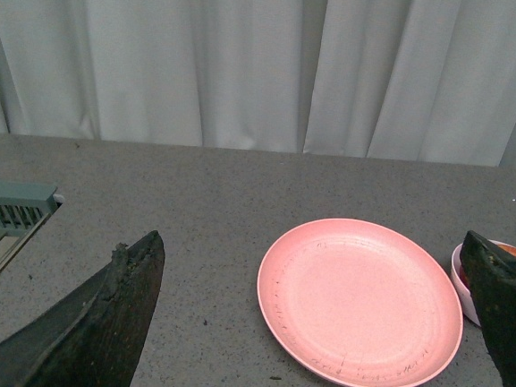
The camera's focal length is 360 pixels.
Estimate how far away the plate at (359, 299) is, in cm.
39.9
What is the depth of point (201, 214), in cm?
54.4
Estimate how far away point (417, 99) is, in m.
0.628
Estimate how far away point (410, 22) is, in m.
0.551
